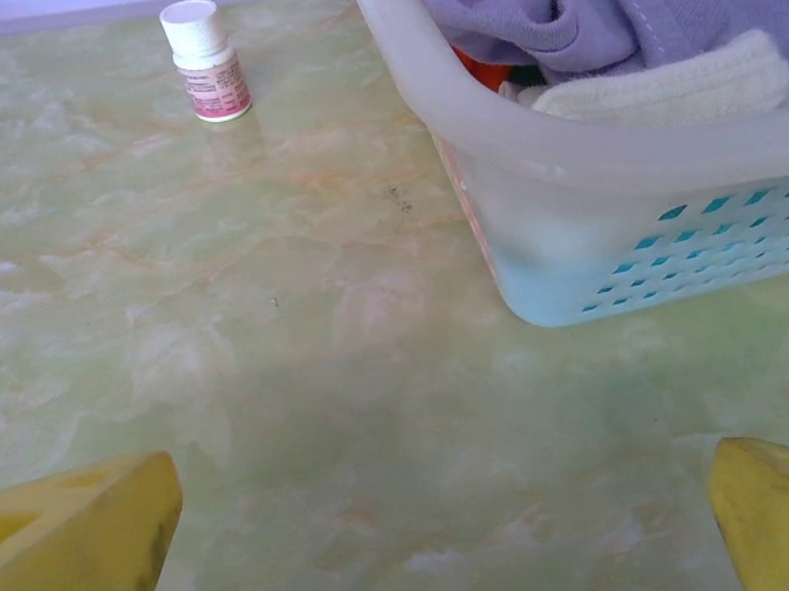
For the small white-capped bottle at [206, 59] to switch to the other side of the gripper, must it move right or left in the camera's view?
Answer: Right.
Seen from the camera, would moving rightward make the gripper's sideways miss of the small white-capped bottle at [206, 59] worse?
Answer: Yes.
